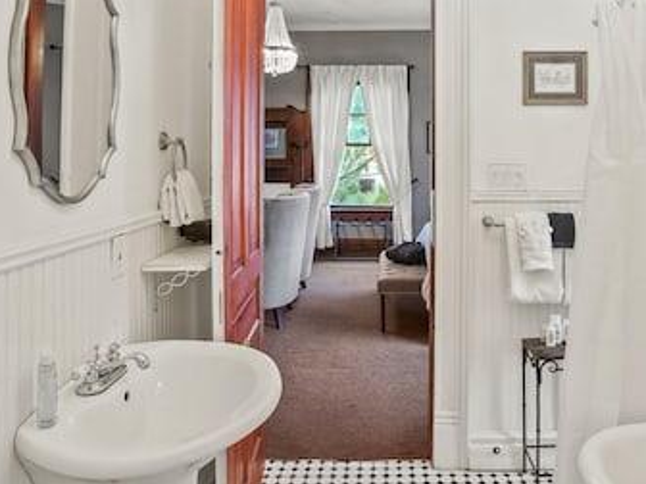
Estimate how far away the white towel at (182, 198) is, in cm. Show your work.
Edge pixels: (182, 168), (182, 226)
Real size ≈ 19.8 cm
Apparent size = 226 - 168 = 58 px
Focal length ≈ 530 px
Depth = focal length · real size / apparent size = 530 · 19.8 / 58 = 180.9 cm
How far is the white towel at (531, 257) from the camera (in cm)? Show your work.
Edge pixels: (531, 211), (539, 304)
Real size ≈ 38.3 cm
Apparent size = √((539 - 531)² + (304 - 211)²) = 93 px
Depth = focal length · real size / apparent size = 530 · 38.3 / 93 = 218.3 cm
